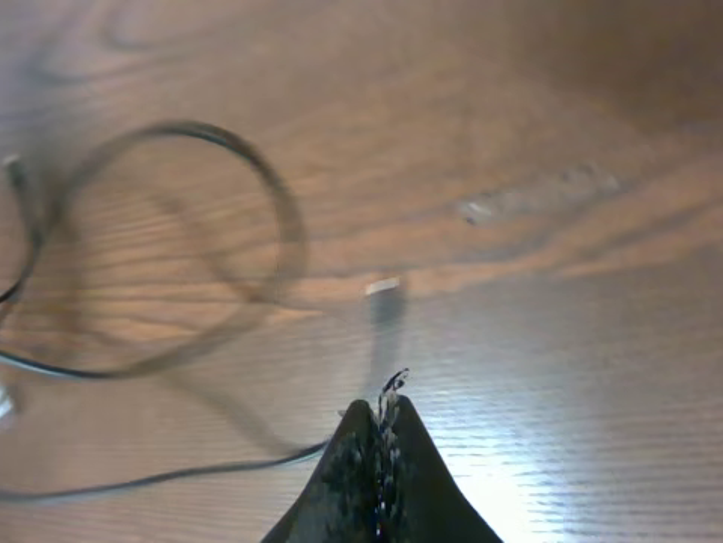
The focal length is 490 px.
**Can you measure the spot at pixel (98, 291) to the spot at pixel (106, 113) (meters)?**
About 0.142 meters.

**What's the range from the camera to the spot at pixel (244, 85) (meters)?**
About 0.336 meters.

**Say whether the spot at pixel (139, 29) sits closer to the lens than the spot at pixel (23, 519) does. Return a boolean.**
True

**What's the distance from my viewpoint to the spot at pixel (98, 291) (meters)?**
About 0.392 meters.

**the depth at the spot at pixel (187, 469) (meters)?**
About 0.358 meters.

